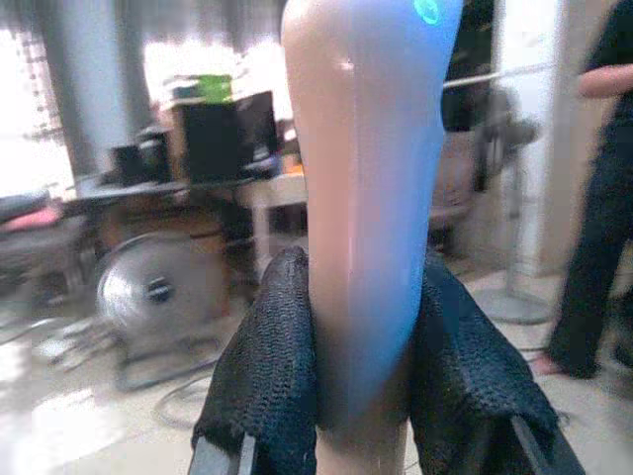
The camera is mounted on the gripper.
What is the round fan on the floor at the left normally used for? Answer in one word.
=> Cooling
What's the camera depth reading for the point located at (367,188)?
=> The depth is 2.4in.
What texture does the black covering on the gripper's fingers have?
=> A woven, mesh-like fabric texture
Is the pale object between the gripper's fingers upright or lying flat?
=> It is being held upright.
